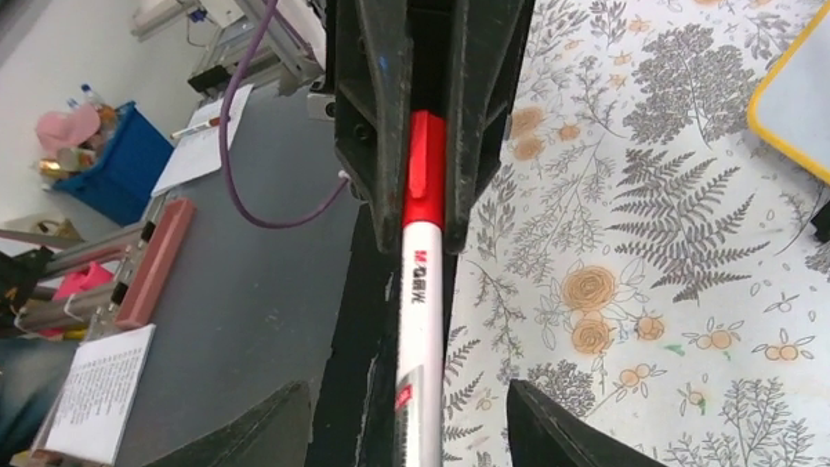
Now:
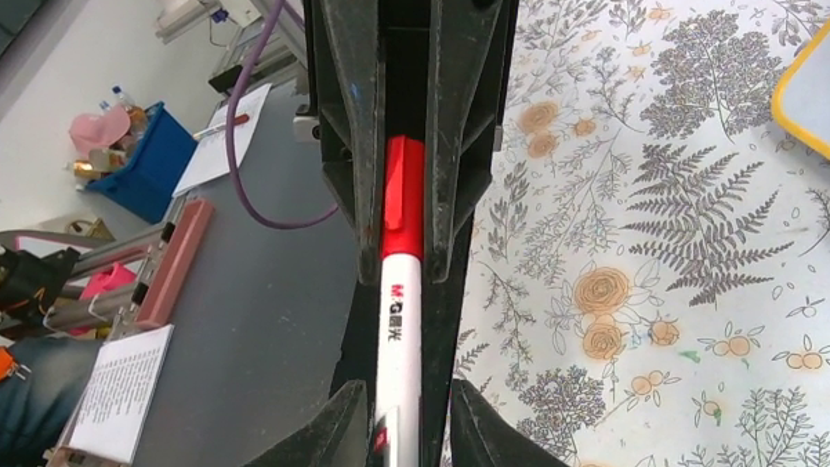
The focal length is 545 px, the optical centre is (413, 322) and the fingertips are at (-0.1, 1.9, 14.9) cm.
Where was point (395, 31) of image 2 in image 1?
[416, 12]
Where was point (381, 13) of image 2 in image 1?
out of view
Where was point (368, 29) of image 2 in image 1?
[397, 5]
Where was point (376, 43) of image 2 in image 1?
[405, 19]
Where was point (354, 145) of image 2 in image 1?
[379, 115]
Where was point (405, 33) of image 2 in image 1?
[425, 16]
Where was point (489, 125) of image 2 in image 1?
[503, 110]
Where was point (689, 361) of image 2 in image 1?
[674, 354]
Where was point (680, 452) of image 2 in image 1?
[667, 440]
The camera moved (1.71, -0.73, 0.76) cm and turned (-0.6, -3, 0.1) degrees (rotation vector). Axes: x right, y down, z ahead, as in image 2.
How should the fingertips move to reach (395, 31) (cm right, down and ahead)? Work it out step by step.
Match in image 1: (416, 12)
Lens distortion: small
Without the rotation = (416, 12) rotated by (0.6, 3, -0.1) degrees = (444, 4)
Disparity in x = 444 - 395 = 49 px
Pixels from centre = 444 - 413 = 31 px
Depth = (focal length × move right - pixels from centre × move ahead) / disparity = (545 × 1.71 - 31 × 0.76) / 49 = (931.95 - 23.56) / 49 = 908.39 / 49 = 18.5 cm
Right of the camera = (x - centre x) × depth / focal length = (395 - 413) × 18.5 / 545 = -0.6 cm
Down from the camera = (y - centre y) × depth / focal length = (31 - 322) × 18.5 / 545 = -9.9 cm
Offset = (right, down, depth) - fingertips = (-0.6, -9.9, 18.5) - (-0.1, 1.9, 14.9) = (-0.5, -11.8, 3.6) cm
Between the fingers? no
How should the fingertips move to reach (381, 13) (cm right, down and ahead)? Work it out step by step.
Match in image 1: out of view, so can't triangulate
Depth ≈ 16.3 cm
Right of the camera ≈ -1.0 cm
Down from the camera ≈ -9.4 cm
Offset = (right, down, depth) - fingertips = (-1.0, -9.4, 16.3) - (-0.1, 1.9, 14.9) = (-0.9, -11.3, 1.4) cm
Between the fingers? no
